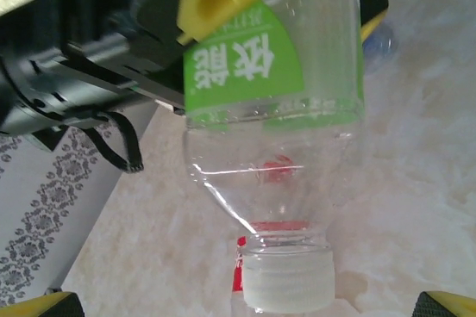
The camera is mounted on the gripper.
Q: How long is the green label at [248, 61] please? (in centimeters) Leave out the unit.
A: 3.4
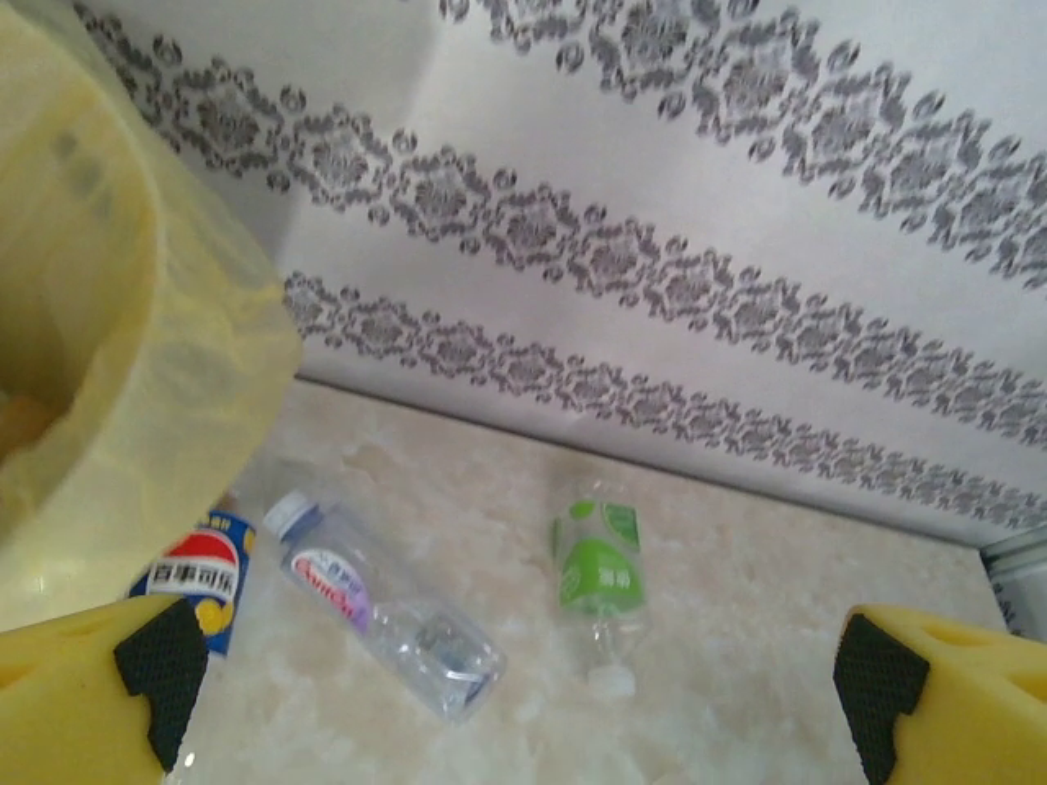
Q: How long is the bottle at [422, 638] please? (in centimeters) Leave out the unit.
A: 19.3
